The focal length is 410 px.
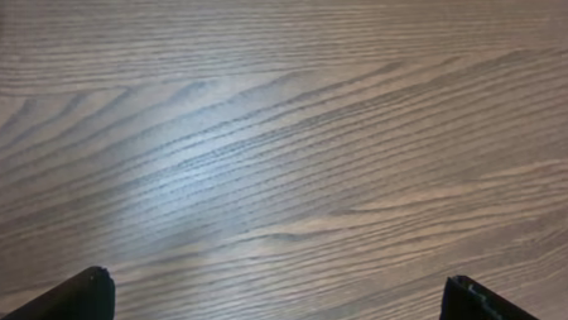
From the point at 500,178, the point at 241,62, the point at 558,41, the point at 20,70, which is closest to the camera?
the point at 20,70

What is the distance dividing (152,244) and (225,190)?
0.211 ft

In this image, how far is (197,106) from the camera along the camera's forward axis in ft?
1.013

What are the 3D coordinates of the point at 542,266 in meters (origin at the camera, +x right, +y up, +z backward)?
(0.258, -0.106, -0.414)

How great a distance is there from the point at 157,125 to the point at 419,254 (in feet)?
0.811

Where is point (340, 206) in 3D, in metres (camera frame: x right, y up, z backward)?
(0.046, -0.038, -0.342)

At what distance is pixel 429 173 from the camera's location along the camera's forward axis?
0.377m

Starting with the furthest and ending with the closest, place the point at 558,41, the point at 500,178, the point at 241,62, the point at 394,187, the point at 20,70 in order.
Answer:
the point at 558,41, the point at 500,178, the point at 394,187, the point at 241,62, the point at 20,70

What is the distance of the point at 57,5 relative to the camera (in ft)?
0.921

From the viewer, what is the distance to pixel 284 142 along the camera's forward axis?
0.330m

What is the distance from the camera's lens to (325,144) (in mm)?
343

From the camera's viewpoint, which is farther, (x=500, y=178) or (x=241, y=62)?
(x=500, y=178)

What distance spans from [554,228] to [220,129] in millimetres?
359

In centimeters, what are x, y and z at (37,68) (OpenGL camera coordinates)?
(-16.8, 6.2, -27.3)

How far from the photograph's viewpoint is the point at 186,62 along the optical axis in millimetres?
309

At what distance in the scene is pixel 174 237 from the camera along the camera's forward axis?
294 mm

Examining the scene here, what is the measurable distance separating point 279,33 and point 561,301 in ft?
1.262

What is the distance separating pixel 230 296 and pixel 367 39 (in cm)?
24.7

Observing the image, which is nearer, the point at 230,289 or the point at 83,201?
the point at 83,201

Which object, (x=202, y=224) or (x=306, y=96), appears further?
(x=306, y=96)

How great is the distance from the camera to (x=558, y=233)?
42.6cm

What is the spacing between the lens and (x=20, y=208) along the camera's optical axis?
0.262 metres

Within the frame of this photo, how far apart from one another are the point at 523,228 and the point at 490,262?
0.180ft
